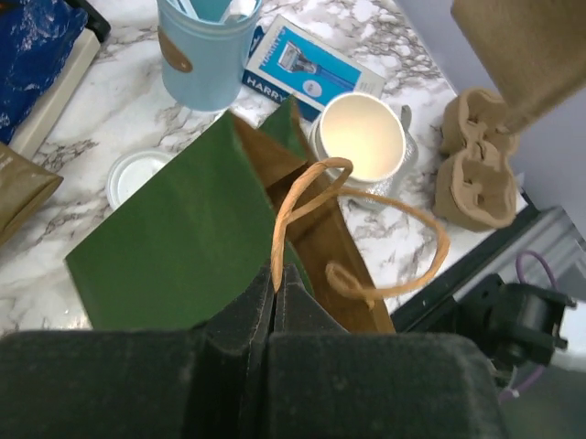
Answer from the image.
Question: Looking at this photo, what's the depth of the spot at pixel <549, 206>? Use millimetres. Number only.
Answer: 637

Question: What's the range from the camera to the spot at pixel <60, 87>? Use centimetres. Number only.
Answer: 40.1

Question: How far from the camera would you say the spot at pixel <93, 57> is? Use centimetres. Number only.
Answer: 43.8

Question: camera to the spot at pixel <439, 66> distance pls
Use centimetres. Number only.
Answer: 66.6

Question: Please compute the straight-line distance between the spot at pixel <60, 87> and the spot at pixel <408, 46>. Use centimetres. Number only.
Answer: 53.8

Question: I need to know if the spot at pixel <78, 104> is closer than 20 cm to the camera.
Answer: no

